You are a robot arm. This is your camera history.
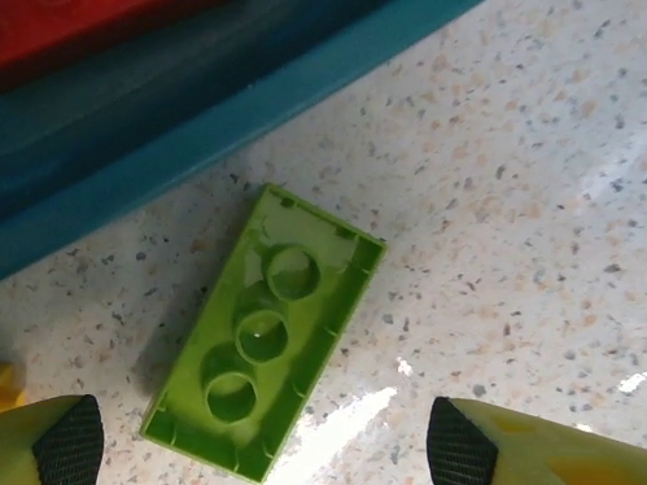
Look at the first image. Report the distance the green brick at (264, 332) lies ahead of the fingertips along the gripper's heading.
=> Approximately 1.1in
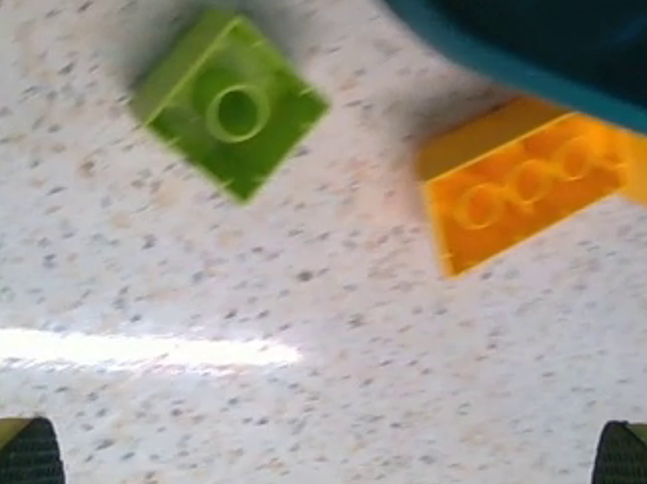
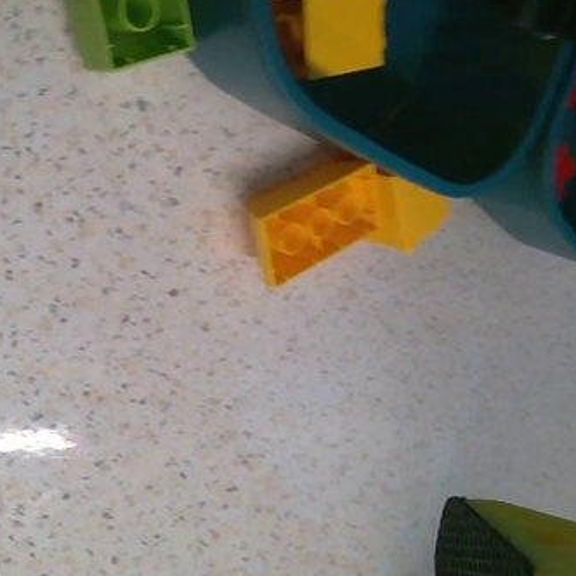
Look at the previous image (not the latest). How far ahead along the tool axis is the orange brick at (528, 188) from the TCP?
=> Approximately 4.8in
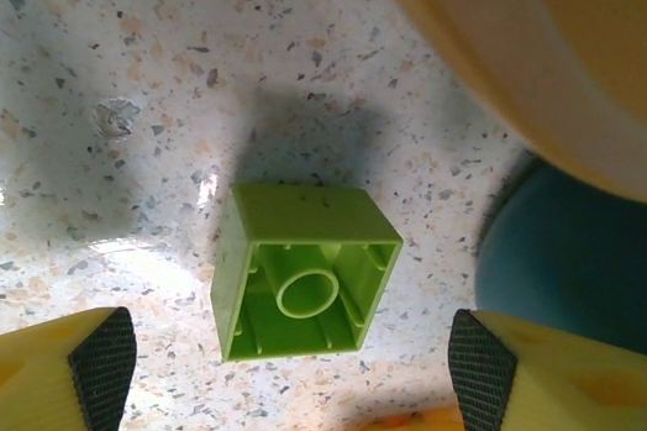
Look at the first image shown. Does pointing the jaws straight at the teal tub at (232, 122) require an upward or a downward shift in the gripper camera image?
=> Up
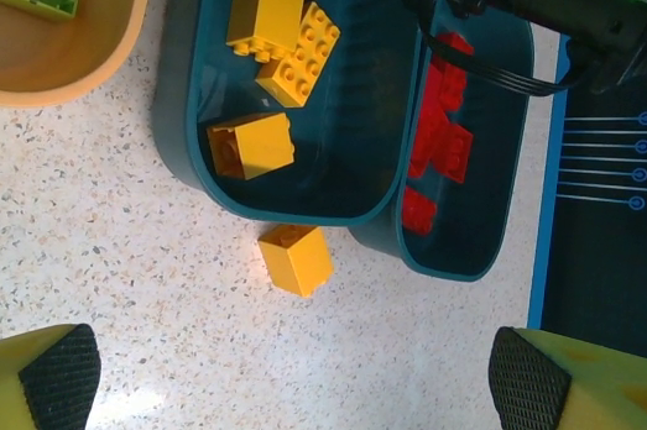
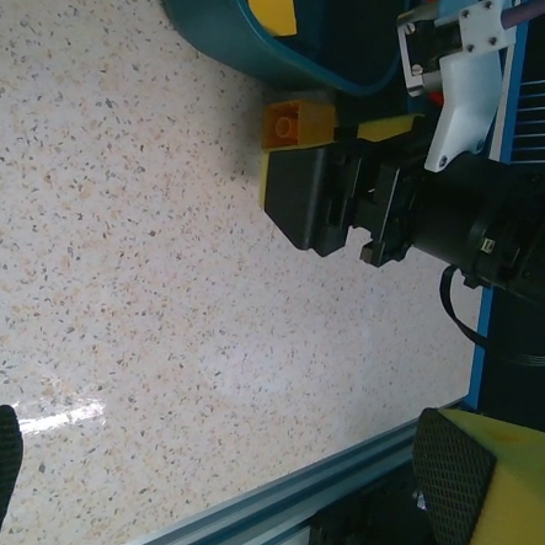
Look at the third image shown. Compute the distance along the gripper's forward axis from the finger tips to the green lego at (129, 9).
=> Approximately 6.1in
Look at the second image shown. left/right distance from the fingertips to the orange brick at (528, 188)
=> Right: 2.2in
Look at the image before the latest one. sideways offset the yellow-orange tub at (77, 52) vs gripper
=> Left: 3.9in
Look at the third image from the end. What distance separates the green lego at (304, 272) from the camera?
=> Approximately 3.7in
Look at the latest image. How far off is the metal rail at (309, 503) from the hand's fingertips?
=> Approximately 15.0in
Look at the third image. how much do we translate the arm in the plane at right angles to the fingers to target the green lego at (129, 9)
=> Left: 1.1in, up: 2.1in
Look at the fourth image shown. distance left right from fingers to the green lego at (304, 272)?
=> Right: 0.1in
